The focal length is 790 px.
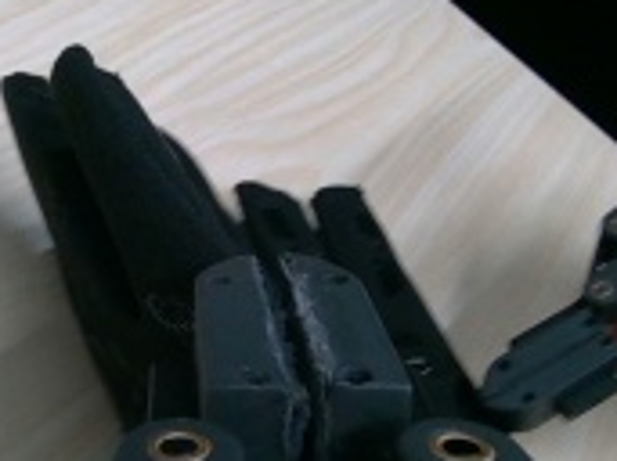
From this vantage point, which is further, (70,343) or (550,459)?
(550,459)

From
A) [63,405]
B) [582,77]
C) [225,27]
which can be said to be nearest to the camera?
[63,405]

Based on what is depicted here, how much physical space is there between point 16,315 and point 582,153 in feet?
1.07

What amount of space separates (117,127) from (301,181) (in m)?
0.12

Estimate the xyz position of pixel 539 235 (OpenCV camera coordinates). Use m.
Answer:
(0.097, 0.003, 0.351)

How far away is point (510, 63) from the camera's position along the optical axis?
454 mm

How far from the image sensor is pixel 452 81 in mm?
403

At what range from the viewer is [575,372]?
8.97 inches

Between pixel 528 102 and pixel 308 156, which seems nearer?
pixel 308 156

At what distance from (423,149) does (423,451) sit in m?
0.28

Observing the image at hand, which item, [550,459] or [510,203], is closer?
[550,459]

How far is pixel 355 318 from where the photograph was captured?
3.72 inches

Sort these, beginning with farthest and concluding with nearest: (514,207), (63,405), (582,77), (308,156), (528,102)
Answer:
(582,77)
(528,102)
(514,207)
(308,156)
(63,405)

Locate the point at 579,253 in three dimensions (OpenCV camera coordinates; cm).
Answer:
(11.6, 1.1, 35.9)

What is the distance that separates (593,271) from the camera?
0.819 ft

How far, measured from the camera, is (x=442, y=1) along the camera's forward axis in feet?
1.50

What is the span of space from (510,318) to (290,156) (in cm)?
10.1

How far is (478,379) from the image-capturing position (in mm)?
268

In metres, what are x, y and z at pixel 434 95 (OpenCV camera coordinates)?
(0.058, -0.063, 0.384)

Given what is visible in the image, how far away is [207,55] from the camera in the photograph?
306mm

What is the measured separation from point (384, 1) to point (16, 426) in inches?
12.49

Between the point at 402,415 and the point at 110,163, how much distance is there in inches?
3.99

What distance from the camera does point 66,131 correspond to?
7.09 inches
